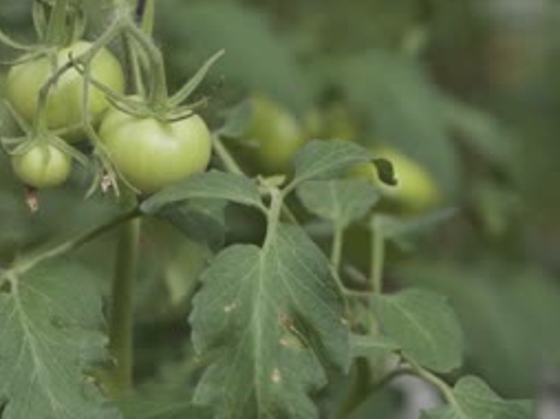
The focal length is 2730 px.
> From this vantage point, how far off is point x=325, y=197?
106.8 centimetres
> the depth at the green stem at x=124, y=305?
102.0 centimetres
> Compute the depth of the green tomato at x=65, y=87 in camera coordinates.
95.9 centimetres
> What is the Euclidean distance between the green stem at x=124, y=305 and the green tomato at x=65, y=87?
10.4 centimetres
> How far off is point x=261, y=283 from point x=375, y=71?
53.7 centimetres
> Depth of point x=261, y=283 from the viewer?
92.4 centimetres
